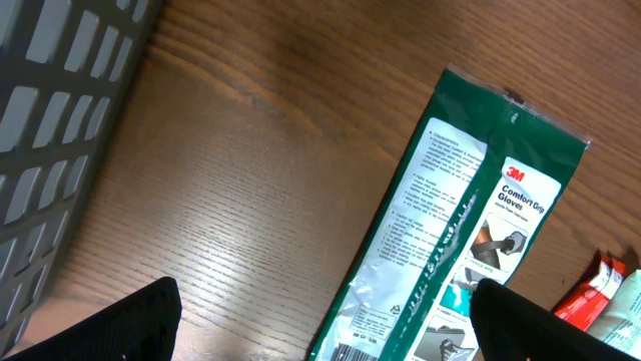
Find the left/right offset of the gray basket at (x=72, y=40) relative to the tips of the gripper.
4 in to the left, approximately.
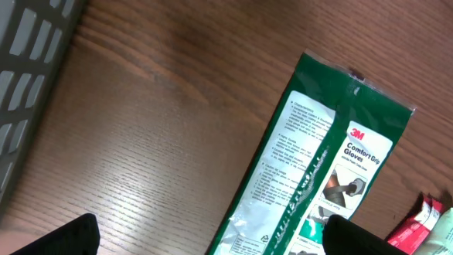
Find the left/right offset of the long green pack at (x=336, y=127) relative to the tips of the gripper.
5 in to the right, approximately.
